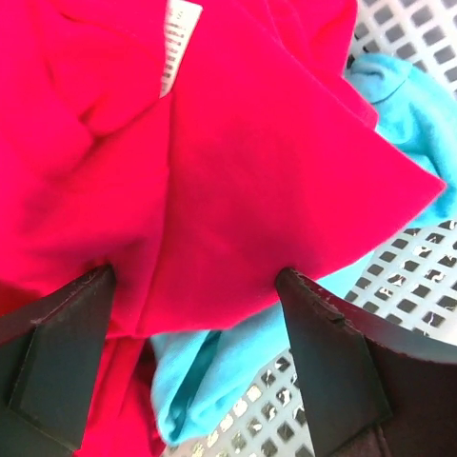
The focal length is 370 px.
Input: In the left-right direction, how far is the white lattice basket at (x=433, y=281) from the fingers? A rough figure will do. Reply in plain English.
Output: 4 in right, approximately.
Input: The red cloth at (x=46, y=164), relative to the gripper: left side or right side? Reply in plain English.
Output: For the red cloth at (x=46, y=164), it's left.
Input: how far is the white label away from the gripper tips
A rough figure will do. Reply in plain English.
Output: Around 3 in, I'd say.
Input: Give me the depth of the red cloth at (x=46, y=164). A rough figure will do. Reply in plain English.
Output: Estimated at 5 in.
